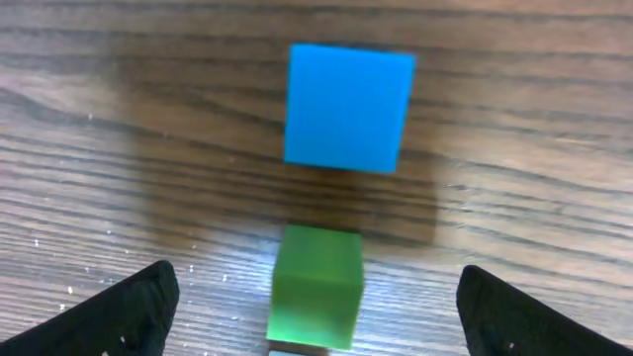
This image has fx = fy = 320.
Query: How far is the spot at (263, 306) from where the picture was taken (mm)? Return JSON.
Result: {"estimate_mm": 126}
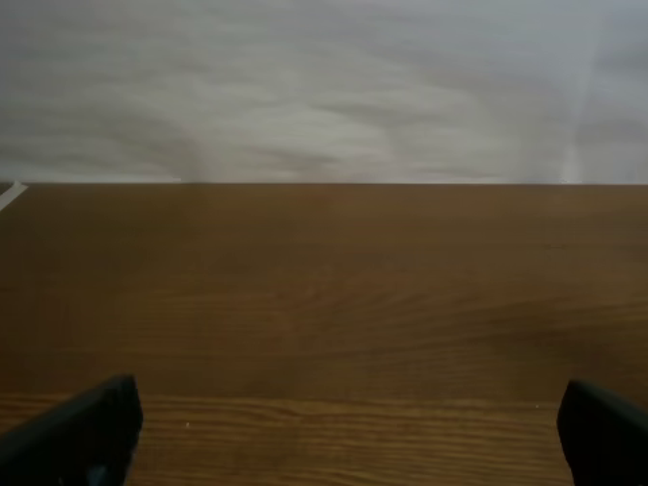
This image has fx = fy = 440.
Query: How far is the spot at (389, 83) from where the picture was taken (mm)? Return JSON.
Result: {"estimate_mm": 561}
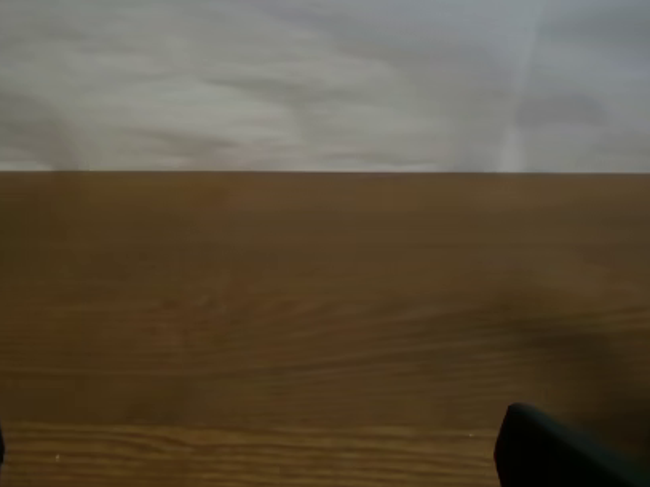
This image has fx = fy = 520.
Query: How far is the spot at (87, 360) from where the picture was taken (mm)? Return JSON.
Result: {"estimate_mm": 339}
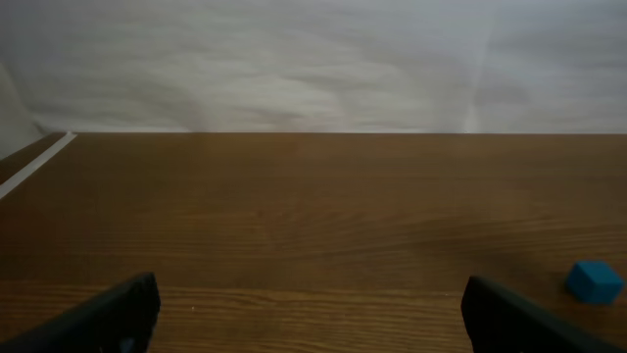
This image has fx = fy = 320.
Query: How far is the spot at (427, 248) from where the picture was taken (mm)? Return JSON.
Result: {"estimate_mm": 354}
